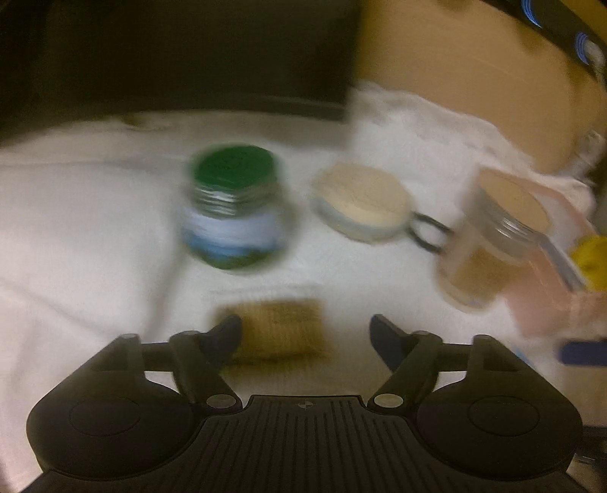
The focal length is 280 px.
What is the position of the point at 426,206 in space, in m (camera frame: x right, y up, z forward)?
(0.141, 0.056, 0.308)

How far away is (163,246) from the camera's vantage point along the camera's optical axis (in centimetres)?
19.7

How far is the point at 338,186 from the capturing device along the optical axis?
0.844ft

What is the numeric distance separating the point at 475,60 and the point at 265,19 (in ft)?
1.009

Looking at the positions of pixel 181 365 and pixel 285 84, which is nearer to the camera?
pixel 181 365

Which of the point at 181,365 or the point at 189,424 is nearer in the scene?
the point at 189,424

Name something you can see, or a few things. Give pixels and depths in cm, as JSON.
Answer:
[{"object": "white cloth", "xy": [87, 227], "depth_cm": 19.5}]

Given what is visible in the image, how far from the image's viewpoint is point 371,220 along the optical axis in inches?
9.33

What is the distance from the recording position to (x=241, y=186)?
17.1cm

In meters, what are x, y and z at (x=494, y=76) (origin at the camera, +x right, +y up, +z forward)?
(0.287, 0.270, 0.292)

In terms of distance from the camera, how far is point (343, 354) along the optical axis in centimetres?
18.3

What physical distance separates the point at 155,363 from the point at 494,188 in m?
0.229

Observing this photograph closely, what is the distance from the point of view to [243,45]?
0.213 m

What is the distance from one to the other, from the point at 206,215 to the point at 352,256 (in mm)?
129

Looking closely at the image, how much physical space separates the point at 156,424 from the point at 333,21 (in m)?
0.295

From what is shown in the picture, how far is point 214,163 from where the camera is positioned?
0.183m

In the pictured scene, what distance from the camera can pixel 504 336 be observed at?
0.203 metres

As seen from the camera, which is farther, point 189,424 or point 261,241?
point 261,241
